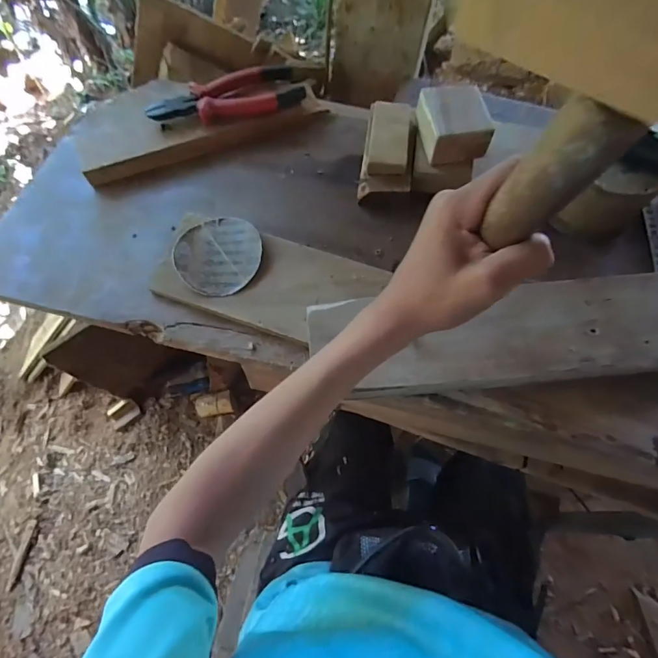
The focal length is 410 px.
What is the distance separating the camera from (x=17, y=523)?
109.4 centimetres

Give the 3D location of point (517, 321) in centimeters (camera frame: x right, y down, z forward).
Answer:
(16.8, -0.7, 36.6)

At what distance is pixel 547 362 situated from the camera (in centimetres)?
35.0

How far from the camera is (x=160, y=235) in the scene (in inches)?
18.22

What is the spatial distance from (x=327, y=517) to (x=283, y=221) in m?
0.346

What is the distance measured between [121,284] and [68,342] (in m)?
0.456

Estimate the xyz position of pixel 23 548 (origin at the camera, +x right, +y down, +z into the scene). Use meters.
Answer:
(-0.788, 0.565, 1.055)

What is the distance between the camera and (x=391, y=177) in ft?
1.506

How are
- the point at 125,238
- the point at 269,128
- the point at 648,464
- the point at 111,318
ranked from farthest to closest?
1. the point at 269,128
2. the point at 125,238
3. the point at 111,318
4. the point at 648,464

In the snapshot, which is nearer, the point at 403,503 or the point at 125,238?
the point at 125,238

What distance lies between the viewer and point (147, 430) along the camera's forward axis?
1132 mm

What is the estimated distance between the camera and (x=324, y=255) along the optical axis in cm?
43.3

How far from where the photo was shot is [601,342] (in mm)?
356

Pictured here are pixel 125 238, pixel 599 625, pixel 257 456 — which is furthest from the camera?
pixel 599 625

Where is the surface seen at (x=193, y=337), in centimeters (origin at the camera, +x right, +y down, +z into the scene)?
(-13.5, 0.8, 40.7)

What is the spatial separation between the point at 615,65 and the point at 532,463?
426mm

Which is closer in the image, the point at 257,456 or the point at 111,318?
the point at 257,456

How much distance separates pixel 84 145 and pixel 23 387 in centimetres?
121.5

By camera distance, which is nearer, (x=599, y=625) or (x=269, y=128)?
(x=269, y=128)

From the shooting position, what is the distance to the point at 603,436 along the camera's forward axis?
0.358m

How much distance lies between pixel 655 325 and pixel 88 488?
4.166ft

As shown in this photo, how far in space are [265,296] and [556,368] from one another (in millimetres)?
272

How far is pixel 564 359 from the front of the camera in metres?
0.351
